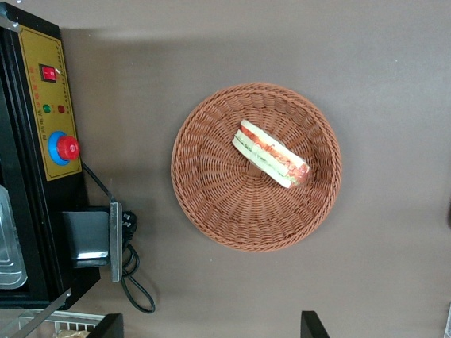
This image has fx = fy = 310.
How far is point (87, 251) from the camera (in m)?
0.57
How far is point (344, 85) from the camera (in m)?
0.54
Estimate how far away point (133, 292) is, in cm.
65.6
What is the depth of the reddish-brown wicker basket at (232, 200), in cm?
52.7
